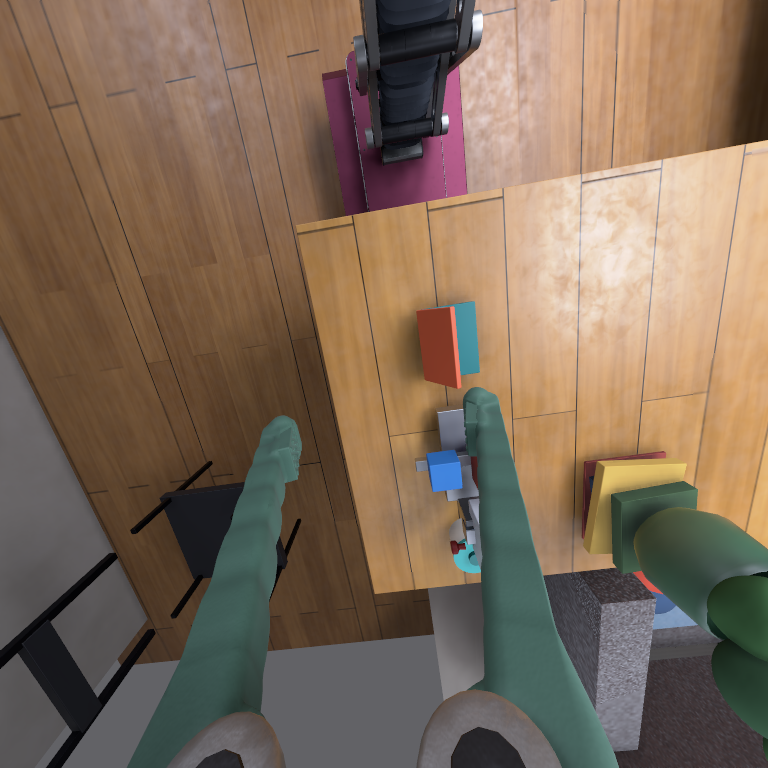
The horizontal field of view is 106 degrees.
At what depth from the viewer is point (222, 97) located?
4.234ft

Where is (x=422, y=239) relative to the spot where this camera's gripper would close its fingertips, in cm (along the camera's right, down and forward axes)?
(7.6, -29.7, 37.7)

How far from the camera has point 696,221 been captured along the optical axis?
0.536 meters

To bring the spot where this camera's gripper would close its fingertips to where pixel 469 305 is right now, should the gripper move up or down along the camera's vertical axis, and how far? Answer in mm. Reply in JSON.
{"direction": "up", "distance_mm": 170}

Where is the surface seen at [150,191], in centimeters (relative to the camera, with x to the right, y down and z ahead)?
(-113.1, -93.2, 139.3)

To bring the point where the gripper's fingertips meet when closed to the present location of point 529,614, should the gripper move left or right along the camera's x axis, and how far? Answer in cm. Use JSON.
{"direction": "right", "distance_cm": 2.9}

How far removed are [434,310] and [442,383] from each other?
0.437 ft

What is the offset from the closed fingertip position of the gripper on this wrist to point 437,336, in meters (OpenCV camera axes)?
(0.097, -0.106, 0.340)

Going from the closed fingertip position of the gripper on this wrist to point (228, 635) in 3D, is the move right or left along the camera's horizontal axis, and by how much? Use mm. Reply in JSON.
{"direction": "left", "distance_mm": 29}

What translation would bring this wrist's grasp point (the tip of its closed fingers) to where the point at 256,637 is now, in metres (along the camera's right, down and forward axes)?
(-0.025, 0.032, -0.111)

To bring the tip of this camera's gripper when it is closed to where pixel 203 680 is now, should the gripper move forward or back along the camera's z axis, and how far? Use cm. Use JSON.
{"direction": "back", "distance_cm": 12.2}

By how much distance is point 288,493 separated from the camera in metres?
1.840

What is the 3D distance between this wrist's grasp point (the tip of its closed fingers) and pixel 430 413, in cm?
48.5

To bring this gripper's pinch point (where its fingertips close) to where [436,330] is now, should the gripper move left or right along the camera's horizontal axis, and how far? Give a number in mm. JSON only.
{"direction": "right", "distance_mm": 95}

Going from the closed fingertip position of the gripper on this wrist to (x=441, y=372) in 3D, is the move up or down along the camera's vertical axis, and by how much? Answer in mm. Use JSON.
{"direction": "up", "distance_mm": 43}

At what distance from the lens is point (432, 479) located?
1.847 ft

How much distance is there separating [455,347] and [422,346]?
9.2 centimetres

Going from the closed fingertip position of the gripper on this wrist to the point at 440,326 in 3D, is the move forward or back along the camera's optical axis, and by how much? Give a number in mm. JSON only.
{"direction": "forward", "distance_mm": 325}

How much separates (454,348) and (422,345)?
3.59 inches

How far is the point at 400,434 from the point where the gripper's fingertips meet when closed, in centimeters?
49.7
